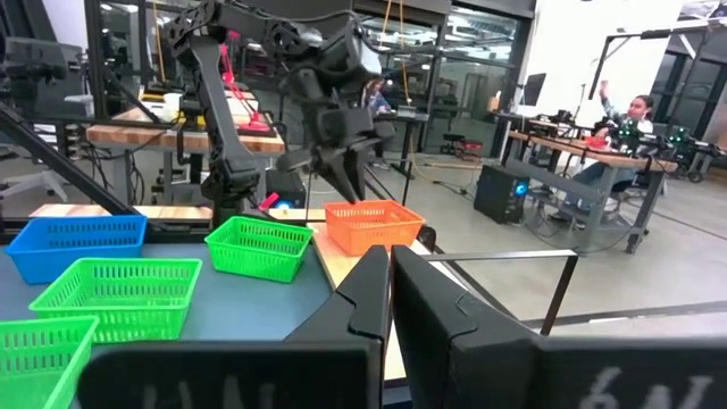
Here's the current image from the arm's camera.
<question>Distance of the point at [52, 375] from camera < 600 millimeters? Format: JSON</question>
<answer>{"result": true}</answer>
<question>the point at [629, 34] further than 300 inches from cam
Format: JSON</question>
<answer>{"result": false}</answer>
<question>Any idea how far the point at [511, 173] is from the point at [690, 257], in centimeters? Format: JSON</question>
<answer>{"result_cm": 169.7}</answer>
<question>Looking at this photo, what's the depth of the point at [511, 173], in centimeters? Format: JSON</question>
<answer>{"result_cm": 344.6}</answer>
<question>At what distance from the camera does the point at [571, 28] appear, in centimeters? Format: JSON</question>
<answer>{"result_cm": 425.1}</answer>
